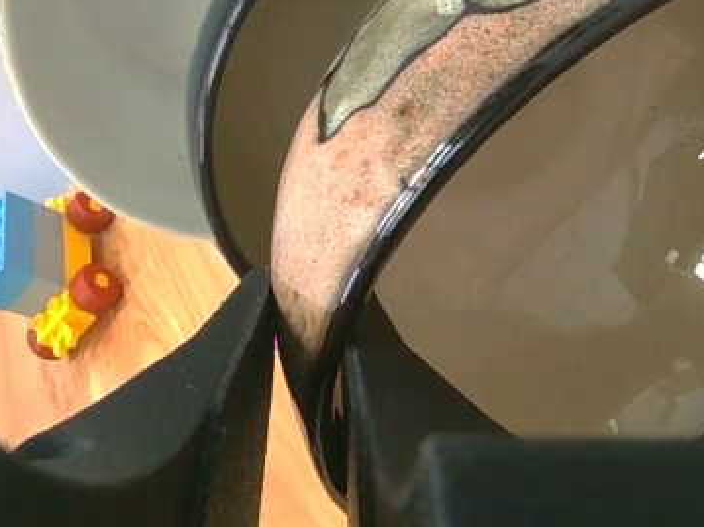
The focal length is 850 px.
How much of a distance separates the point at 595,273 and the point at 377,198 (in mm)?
98

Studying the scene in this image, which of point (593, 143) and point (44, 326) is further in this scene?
point (44, 326)

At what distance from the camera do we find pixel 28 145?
0.64 metres

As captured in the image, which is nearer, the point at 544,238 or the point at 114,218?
the point at 544,238

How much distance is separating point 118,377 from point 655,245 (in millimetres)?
344

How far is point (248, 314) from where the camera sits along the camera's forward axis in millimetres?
120

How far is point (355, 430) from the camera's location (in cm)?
8.7

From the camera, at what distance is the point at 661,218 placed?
0.609ft

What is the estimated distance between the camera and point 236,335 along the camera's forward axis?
4.36 inches

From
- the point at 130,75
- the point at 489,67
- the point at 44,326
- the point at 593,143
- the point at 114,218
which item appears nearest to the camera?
the point at 489,67

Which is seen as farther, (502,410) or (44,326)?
(44,326)

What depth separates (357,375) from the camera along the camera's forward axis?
0.10m

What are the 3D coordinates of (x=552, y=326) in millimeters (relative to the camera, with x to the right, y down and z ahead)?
(44, 13, 189)

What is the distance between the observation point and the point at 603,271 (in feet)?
0.62

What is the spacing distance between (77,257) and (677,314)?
0.39 m

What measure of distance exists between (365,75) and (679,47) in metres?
0.07

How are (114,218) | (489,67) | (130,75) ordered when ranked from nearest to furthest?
(489,67) < (130,75) < (114,218)

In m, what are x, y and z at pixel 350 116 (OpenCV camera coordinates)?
(0.000, -0.020, 0.114)

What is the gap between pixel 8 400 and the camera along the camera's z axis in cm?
55.7

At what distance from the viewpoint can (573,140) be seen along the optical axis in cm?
17.1

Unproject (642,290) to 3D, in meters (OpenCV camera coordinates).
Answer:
(0.065, 0.006, 0.192)

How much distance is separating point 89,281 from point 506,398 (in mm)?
345
